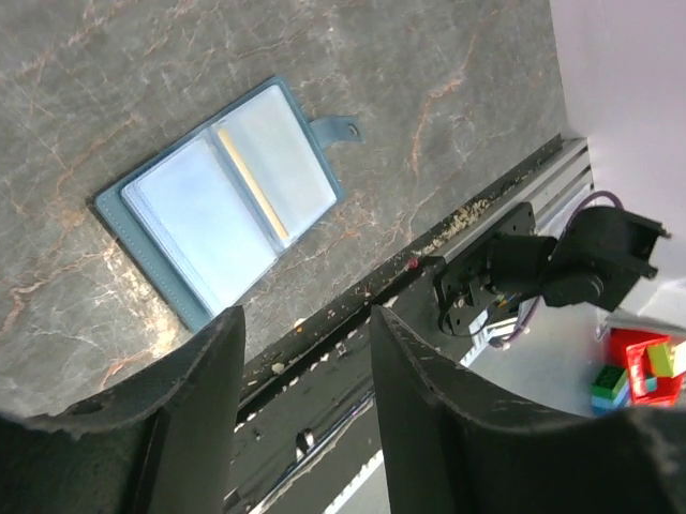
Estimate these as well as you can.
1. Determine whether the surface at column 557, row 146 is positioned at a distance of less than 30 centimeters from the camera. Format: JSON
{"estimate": false}
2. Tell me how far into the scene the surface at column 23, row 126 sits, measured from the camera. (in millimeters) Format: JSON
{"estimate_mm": 221}
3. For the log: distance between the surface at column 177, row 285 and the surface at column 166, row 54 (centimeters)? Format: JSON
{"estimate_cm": 13.8}
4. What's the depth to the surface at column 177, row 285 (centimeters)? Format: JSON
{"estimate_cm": 27.2}
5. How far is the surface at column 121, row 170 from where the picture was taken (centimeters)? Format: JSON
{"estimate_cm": 25.5}
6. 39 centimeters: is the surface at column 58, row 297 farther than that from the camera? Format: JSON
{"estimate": false}
